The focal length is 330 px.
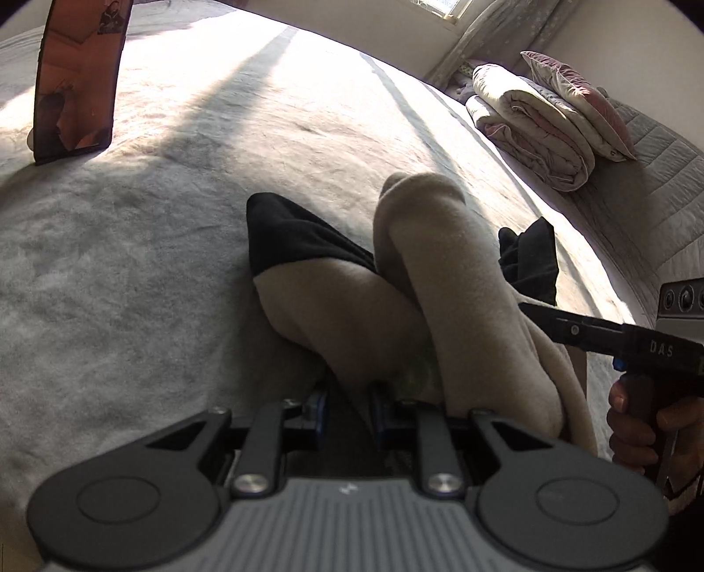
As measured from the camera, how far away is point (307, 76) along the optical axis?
1.720 ft

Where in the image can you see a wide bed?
(185, 246)

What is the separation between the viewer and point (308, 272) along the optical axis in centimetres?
14.8

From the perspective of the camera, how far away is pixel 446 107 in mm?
1023

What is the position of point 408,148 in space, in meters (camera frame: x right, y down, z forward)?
(0.097, -0.253, 0.468)

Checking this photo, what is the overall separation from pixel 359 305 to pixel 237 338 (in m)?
0.069

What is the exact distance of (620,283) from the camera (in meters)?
0.719

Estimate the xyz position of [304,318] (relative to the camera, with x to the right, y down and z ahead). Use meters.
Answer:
(-0.019, 0.004, 0.148)

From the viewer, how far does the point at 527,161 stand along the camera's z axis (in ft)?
3.300

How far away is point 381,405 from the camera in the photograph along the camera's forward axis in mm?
117

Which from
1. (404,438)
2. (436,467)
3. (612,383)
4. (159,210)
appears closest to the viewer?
(436,467)

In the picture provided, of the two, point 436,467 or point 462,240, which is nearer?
point 436,467

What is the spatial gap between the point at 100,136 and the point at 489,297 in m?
0.307

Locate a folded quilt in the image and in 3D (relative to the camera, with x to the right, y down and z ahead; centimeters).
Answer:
(528, 128), at (65.8, -65.8, 92.9)

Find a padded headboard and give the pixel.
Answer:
(650, 185)

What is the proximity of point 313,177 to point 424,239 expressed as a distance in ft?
0.663

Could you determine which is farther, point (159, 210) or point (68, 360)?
point (159, 210)

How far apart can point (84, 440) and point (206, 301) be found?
0.322ft

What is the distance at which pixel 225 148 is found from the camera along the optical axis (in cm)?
25.7

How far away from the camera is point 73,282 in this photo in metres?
0.131

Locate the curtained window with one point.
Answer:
(497, 26)
